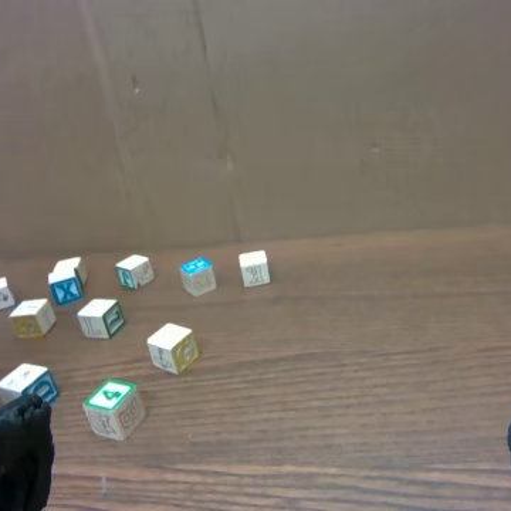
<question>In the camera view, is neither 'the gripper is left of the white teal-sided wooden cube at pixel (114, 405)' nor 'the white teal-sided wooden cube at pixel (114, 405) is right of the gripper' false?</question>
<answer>no</answer>
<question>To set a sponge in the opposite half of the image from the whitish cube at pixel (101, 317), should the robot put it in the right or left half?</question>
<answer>right</answer>
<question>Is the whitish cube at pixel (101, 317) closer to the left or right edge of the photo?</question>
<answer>left</answer>
